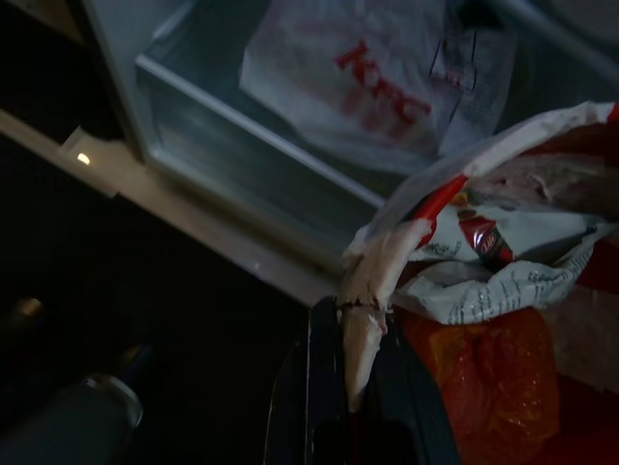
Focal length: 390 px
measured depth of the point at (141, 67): 0.490 m.
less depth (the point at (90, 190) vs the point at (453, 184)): The point at (453, 184).
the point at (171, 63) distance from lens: 0.511 m.
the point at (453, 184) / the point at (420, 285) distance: 0.034 m.
